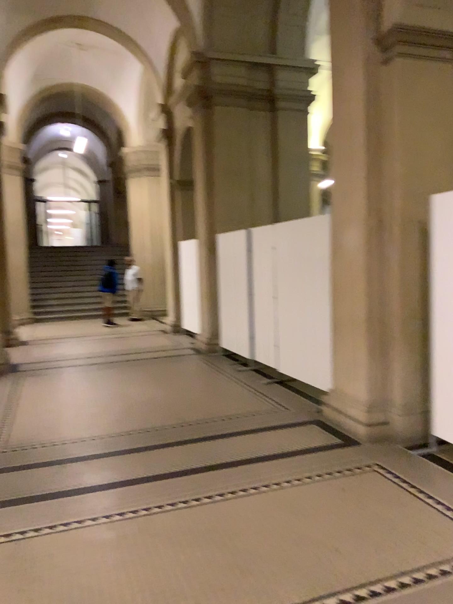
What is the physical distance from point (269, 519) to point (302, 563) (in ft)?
1.49

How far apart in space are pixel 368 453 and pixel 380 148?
2.40 meters

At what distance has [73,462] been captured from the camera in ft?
12.6

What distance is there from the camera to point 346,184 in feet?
13.9

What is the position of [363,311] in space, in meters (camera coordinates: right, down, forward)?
(1.14, 0.09, 4.22)

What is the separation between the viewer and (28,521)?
2971mm

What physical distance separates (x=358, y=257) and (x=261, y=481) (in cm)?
198

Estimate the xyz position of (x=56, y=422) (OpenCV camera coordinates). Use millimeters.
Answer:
(-1632, 1167, 4793)

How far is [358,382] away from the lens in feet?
14.1

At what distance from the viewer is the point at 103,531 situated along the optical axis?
9.29 ft

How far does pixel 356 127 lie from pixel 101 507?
3410 millimetres

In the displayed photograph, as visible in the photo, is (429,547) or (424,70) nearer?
(429,547)

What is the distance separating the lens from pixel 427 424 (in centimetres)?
405

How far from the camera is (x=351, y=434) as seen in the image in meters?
4.17

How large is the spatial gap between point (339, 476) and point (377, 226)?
1.98 metres

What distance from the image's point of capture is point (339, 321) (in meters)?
4.43

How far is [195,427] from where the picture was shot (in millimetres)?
4555

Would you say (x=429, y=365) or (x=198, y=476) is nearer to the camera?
(x=198, y=476)

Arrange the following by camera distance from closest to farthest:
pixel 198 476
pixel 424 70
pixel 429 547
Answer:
pixel 429 547 → pixel 198 476 → pixel 424 70

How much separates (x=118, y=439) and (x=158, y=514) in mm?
1424

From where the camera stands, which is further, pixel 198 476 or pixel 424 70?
pixel 424 70

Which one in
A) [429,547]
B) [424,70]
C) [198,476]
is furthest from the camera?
[424,70]

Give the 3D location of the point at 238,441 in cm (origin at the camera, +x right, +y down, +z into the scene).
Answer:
(9, 118, 420)
